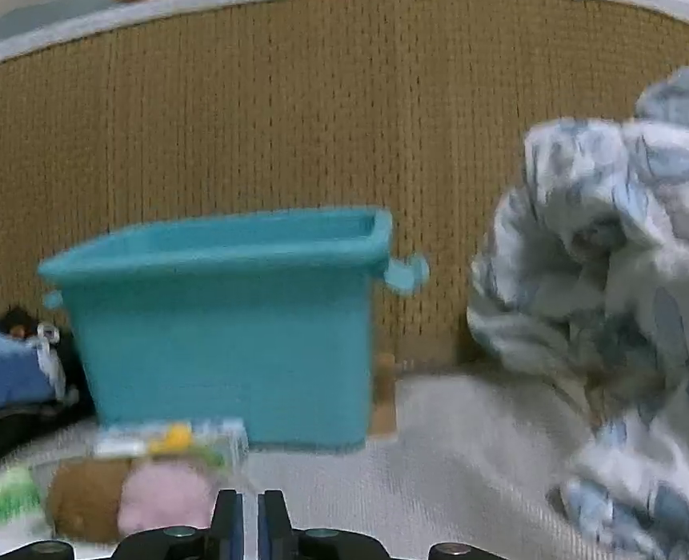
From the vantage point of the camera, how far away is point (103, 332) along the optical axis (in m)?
0.412

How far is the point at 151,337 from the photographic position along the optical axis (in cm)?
41.0

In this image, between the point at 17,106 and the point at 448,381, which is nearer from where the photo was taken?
the point at 448,381

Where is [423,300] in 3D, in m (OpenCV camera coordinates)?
(0.082, 0.020, 0.616)

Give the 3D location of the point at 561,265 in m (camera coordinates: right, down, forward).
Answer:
(0.184, -0.017, 0.484)

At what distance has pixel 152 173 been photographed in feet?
2.095

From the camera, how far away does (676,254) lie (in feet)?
1.022

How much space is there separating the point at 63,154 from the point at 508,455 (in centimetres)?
57.4

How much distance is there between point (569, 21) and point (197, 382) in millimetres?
559

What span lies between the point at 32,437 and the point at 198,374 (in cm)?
18.0

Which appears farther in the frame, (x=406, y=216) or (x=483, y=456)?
(x=406, y=216)

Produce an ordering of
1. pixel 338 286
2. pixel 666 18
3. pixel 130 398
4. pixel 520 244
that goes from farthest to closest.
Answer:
pixel 666 18
pixel 520 244
pixel 130 398
pixel 338 286

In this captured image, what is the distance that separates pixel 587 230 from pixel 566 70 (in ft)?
0.992

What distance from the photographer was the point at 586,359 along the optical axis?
17.07 inches

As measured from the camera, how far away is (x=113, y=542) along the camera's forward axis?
29.9 centimetres

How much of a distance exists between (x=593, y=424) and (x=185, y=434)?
289 millimetres

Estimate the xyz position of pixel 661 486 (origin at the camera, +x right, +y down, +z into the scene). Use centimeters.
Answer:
(17.1, 10.0, 26.9)

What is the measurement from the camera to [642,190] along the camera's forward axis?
1.125 ft

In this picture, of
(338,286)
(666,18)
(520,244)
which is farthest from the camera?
(666,18)

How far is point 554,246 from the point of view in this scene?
1.613 ft

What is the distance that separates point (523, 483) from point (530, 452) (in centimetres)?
4.7

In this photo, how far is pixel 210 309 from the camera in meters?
0.399

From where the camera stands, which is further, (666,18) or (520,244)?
(666,18)
